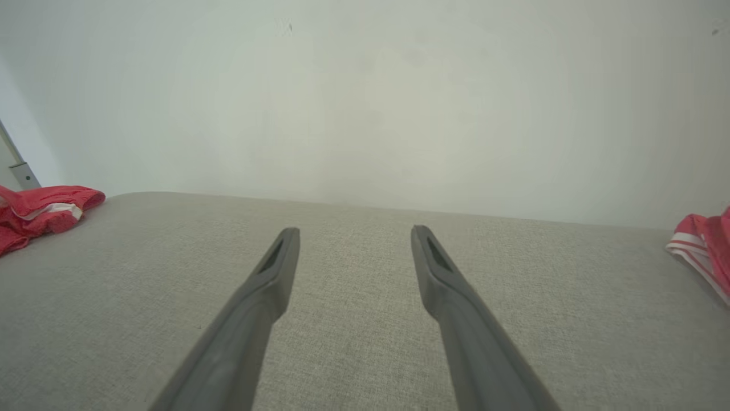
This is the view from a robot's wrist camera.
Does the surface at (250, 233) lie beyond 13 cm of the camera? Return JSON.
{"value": true}

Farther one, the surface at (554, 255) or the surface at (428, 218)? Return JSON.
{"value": "surface at (428, 218)"}

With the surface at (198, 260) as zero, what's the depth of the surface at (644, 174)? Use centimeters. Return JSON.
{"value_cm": 11.3}

